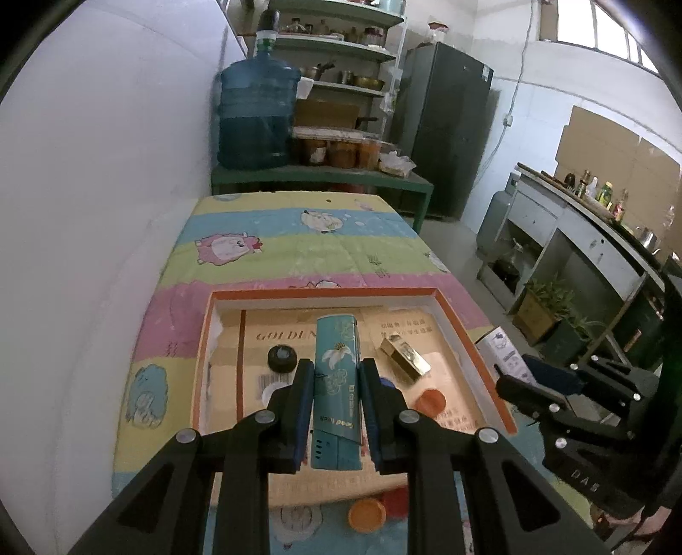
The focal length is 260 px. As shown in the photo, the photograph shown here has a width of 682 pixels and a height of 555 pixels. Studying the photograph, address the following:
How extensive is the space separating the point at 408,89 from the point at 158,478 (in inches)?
89.51

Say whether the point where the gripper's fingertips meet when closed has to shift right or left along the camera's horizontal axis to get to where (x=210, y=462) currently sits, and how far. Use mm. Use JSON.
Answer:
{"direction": "left", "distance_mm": 39}

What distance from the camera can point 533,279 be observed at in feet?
3.508

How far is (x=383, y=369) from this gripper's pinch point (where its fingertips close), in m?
0.159

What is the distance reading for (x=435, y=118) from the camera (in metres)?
1.491

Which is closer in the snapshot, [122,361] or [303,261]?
[122,361]

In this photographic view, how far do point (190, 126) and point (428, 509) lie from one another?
2.185 feet

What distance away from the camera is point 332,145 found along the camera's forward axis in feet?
2.699

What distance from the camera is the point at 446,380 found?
275 millimetres

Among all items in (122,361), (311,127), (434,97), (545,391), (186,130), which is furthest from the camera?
(434,97)

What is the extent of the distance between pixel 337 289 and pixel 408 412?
24.8 centimetres

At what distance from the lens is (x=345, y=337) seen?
0.436ft

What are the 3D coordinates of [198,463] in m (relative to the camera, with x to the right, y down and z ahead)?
(-0.041, 0.049, 0.058)

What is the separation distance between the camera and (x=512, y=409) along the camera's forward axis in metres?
0.249

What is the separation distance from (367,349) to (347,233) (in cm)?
28.1

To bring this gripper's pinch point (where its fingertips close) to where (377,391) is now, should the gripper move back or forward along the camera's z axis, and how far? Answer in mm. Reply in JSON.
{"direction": "back", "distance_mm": 36}

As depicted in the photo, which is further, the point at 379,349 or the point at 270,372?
the point at 379,349

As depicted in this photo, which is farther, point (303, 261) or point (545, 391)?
point (303, 261)

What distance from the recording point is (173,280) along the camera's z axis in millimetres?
336

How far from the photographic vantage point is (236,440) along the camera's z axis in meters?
0.066

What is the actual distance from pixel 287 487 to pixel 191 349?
0.585ft

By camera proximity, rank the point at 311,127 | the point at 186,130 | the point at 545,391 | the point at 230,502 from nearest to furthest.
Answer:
the point at 230,502 → the point at 545,391 → the point at 186,130 → the point at 311,127

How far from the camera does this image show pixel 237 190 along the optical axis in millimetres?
790

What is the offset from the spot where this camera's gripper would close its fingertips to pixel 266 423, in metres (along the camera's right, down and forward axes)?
(-0.023, 0.005, -0.055)

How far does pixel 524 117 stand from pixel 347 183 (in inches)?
68.04

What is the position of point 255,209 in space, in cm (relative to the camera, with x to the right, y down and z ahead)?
(-18.2, -19.7, 54.3)

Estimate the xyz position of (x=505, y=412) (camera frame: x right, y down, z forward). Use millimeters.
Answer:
(178, 122, 217)
